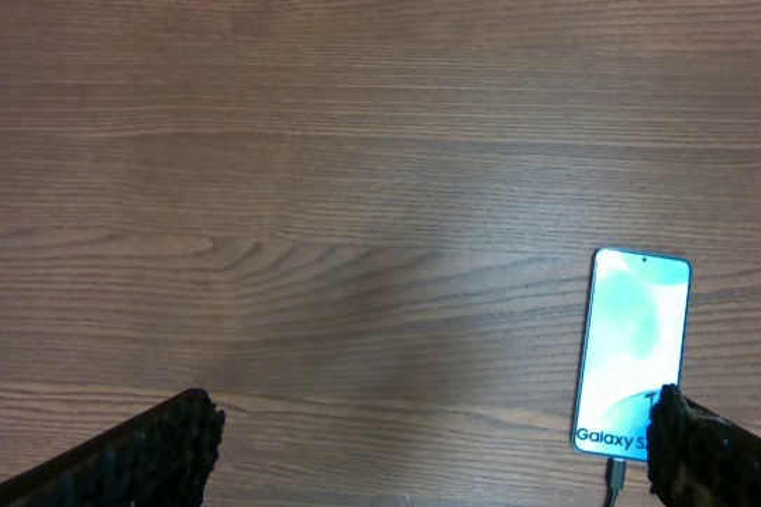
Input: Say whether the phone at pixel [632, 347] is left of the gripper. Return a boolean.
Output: False
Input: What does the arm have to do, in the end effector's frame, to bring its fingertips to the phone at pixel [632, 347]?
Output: Right 14.8cm, down 14.7cm and forward 21.4cm
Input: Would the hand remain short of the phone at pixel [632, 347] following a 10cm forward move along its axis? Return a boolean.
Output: True
